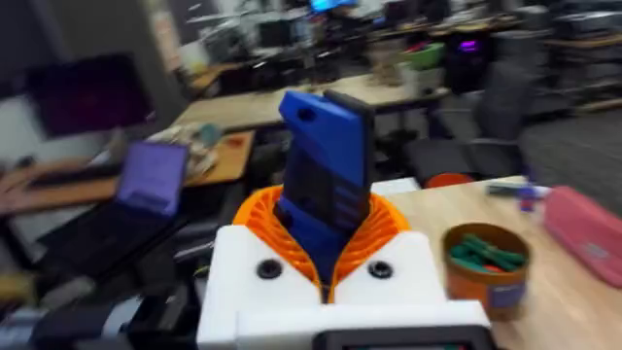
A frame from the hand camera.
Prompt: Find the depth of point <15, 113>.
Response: 201.8 cm

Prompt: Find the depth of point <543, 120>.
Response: 332.5 cm

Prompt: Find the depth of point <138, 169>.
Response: 103.6 cm

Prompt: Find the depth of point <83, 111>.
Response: 171.4 cm

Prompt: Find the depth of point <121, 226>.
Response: 92.8 cm

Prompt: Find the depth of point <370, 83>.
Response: 273.8 cm

